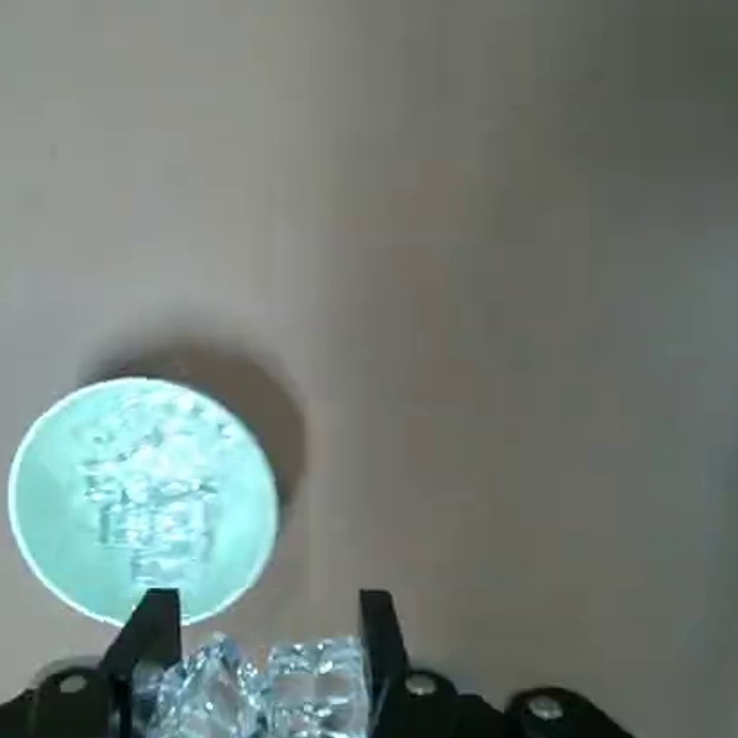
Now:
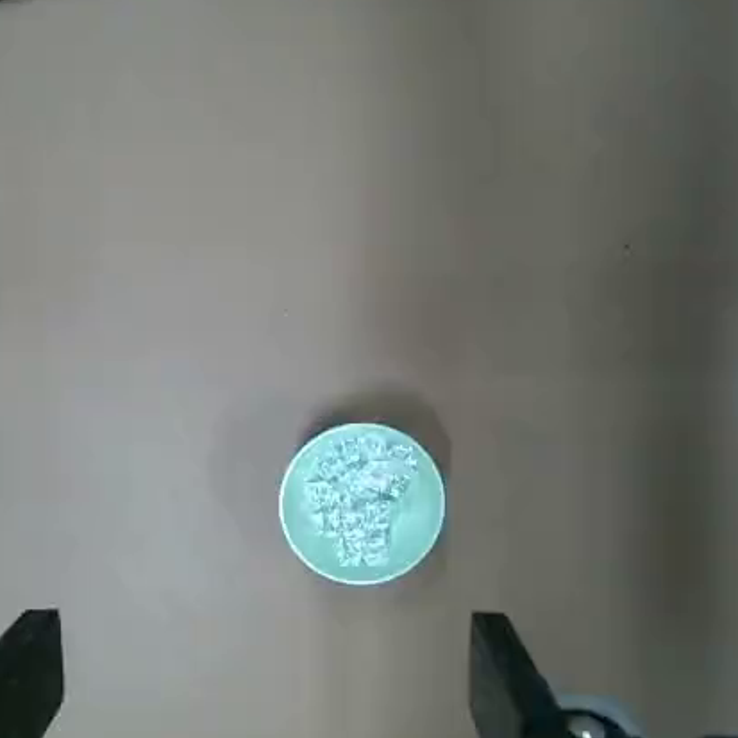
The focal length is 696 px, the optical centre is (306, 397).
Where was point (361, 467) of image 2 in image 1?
[154, 445]
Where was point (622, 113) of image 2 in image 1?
out of view
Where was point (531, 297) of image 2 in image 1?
[420, 175]
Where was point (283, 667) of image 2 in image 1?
hidden
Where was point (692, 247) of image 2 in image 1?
[691, 91]
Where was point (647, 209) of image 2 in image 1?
[619, 24]
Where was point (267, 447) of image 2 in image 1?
[11, 414]
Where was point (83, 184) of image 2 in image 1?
out of view
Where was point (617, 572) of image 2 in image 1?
[546, 601]
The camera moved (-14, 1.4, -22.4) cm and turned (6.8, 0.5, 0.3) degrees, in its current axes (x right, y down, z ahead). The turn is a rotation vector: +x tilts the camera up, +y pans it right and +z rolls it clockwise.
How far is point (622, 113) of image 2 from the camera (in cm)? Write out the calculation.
In image 1: out of view, so can't triangulate
Depth ≈ 59.4 cm
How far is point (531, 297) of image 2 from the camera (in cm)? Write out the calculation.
In image 1: (420, 175)
Lens distortion: small
Without the rotation = (420, 175) rotated by (-6.8, -0.5, -0.3) degrees = (410, 263)
Disparity in x = 410 - 531 = -121 px
Pixels from centre = 410 - 306 = 104 px
Depth = (focal length × move right - pixels from centre × move ahead) / disparity = (696 × (-14) - 104 × (-22.4)) / (-121) = (-9744 - (-2329.6)) / (-121) = -7414.4 / (-121) = 61.3 cm
